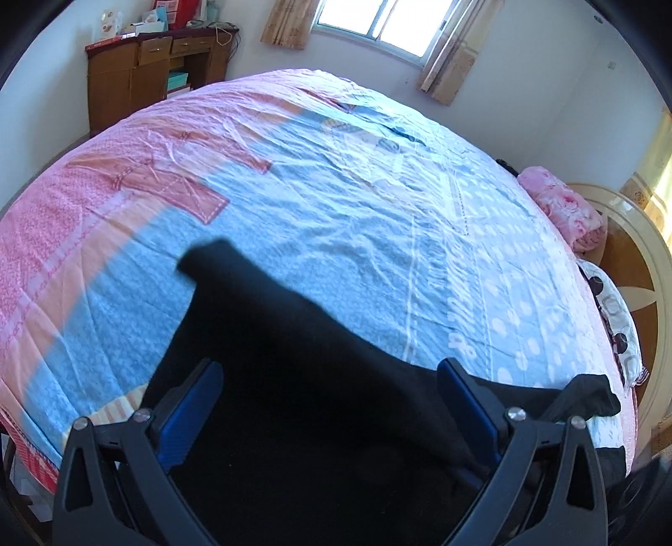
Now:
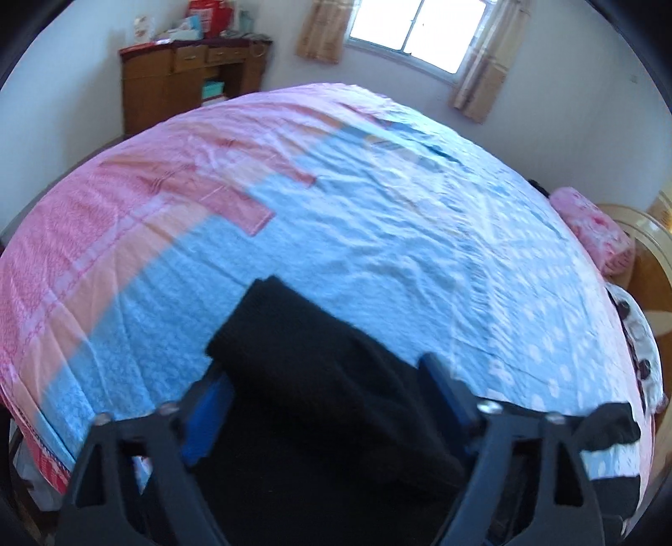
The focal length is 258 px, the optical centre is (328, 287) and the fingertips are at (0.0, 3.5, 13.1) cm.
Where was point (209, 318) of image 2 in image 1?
[167, 304]
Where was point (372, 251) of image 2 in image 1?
[325, 232]
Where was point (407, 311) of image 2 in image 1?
[360, 288]
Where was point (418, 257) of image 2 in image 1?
[373, 235]
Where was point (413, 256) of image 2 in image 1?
[368, 234]
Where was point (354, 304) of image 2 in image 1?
[305, 283]
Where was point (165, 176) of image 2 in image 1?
[126, 172]
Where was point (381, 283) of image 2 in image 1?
[333, 262]
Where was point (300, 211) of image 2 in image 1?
[255, 197]
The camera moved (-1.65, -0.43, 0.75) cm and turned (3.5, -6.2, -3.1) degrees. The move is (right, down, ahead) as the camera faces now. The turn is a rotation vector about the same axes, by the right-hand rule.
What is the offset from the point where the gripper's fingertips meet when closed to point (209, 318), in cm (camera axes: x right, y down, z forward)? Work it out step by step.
In image 1: (167, 304)
Lens distortion: too large to triangulate
Depth by eye ~ 15.6 cm
Right of the camera ~ -7.8 cm
Down from the camera ~ 2.1 cm
From the fingertips = (right, down, depth) - fingertips = (-7.8, 2.1, 15.6) - (0.0, 3.5, 13.1) = (-7.8, -1.4, 2.5) cm
Would the fingertips close on that exact spot? no
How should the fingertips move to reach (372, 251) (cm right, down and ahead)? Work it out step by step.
In image 1: (325, 232)
Lens distortion: small
Corrected for the turn = (325, 232) rotated by (-3.5, 6.2, 3.1) degrees = (355, 249)
Parallax in x = 355 - 372 = -17 px
Pixels from centre = 355 - 328 = 27 px
Depth = (focal length * move right - pixels from centre * move ahead) / parallax = (258 * (-1.65) - 27 * 0.75) / (-17) = (-425.7 - 20.25) / (-17) = -445.95 / (-17) = 26.2 cm
Right of the camera = (x - centre x) * depth / focal length = (372 - 328) * 26.2 / 258 = 4.5 cm
Down from the camera = (y - centre y) * depth / focal length = (251 - 287) * 26.2 / 258 = -3.7 cm
From the fingertips = (right, down, depth) - fingertips = (4.5, -3.7, 26.2) - (0.0, 3.5, 13.1) = (4.5, -7.2, 13.1) cm
Would the fingertips close on that exact spot? no
